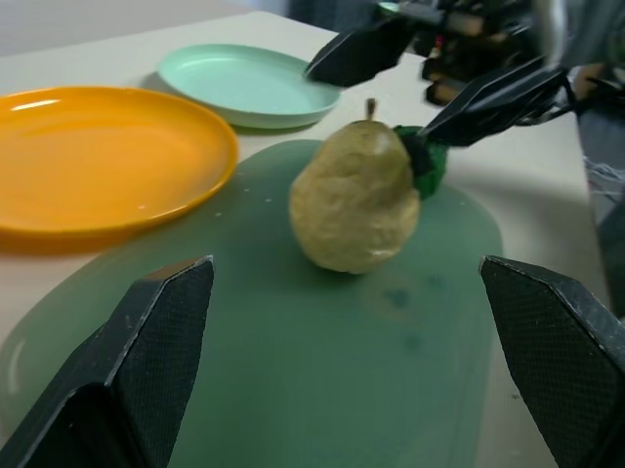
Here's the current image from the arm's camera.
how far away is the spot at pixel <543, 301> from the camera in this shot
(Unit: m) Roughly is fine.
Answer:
0.07 metres, roughly.
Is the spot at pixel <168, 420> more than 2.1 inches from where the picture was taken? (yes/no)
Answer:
yes
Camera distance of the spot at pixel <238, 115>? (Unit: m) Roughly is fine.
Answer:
The spot at pixel <238, 115> sits about 0.34 metres away.
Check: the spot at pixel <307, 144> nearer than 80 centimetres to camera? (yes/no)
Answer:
yes
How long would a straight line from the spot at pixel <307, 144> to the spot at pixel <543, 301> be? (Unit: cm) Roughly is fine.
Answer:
Around 30 centimetres.
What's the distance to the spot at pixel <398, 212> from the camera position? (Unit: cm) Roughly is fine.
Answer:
Somewhere near 20 centimetres.
